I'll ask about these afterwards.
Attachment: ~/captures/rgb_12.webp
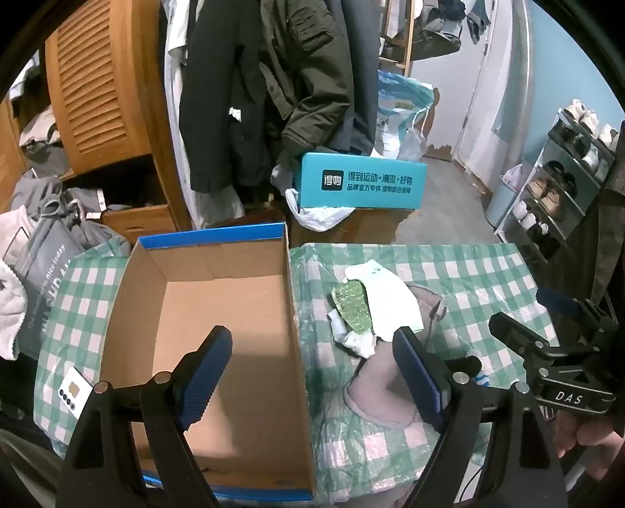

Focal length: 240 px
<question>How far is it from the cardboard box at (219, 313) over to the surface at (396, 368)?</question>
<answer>26.8 cm</answer>
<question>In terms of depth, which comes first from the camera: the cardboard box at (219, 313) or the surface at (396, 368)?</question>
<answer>the surface at (396, 368)</answer>
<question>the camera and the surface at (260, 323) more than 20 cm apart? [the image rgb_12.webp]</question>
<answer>yes</answer>
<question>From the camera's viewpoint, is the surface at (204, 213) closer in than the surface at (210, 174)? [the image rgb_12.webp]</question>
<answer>no</answer>
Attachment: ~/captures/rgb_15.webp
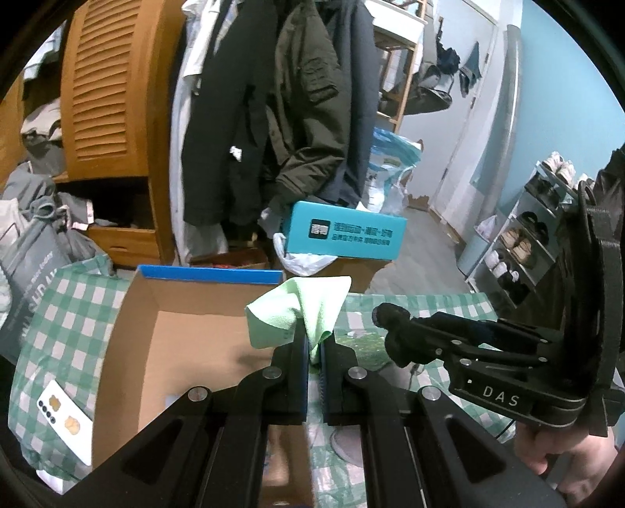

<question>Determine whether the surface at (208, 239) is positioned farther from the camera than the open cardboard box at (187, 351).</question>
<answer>yes</answer>
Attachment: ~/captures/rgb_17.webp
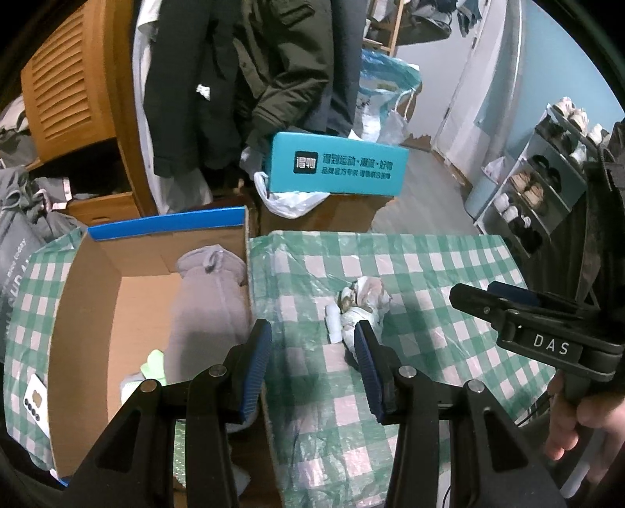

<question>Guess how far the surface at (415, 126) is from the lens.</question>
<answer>148.7 cm</answer>
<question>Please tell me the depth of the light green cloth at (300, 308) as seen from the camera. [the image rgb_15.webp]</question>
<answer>12.9 cm</answer>
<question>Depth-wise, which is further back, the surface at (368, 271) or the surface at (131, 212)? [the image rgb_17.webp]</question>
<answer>the surface at (131, 212)</answer>
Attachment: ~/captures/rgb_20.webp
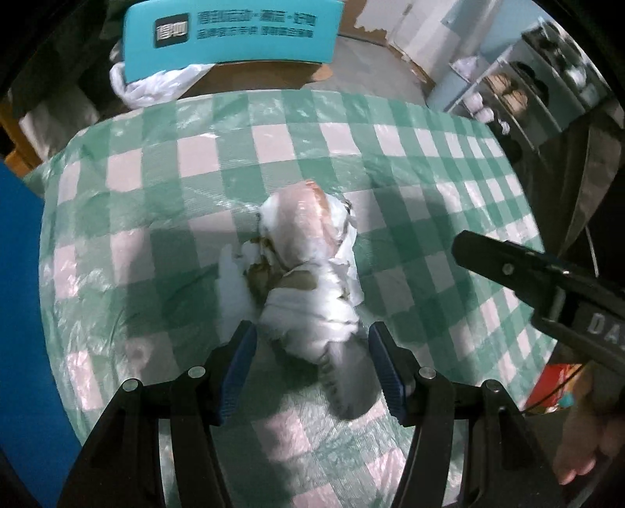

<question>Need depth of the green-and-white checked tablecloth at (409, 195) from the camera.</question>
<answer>20.9 cm</answer>
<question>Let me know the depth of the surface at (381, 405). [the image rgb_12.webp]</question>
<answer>25.3 cm</answer>
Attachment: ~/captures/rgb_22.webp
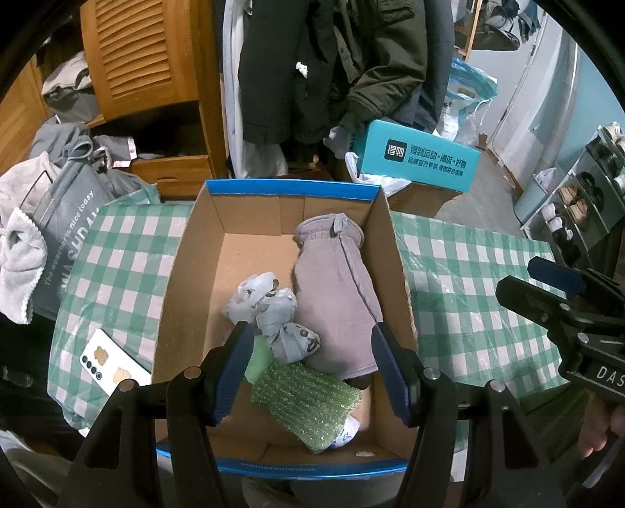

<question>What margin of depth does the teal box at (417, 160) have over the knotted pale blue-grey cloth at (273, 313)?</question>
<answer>28.2 cm</answer>
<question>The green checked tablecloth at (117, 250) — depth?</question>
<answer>33.1 cm</answer>
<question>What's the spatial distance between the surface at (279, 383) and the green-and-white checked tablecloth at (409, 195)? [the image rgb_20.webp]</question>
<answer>19.5 cm</answer>
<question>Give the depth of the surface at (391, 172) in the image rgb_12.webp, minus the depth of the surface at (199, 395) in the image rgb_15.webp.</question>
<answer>49.6 cm</answer>
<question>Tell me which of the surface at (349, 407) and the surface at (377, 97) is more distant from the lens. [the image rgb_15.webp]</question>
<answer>the surface at (377, 97)</answer>
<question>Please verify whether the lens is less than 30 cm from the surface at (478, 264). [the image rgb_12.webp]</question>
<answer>no</answer>
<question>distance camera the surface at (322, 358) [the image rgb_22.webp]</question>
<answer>22.2 cm</answer>
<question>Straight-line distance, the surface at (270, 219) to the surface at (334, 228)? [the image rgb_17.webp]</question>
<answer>18.8 cm</answer>
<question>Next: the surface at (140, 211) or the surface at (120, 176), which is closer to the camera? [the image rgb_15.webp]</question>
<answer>the surface at (120, 176)</answer>
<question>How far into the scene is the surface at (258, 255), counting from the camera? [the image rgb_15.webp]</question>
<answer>84.6 cm</answer>
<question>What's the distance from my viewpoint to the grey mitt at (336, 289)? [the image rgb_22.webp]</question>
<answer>27.2 cm</answer>
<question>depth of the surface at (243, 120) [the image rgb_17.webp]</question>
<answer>51.5 cm</answer>
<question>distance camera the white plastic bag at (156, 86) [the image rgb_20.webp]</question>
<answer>21.9 cm</answer>
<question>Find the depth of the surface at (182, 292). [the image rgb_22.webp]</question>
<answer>22.9 cm</answer>
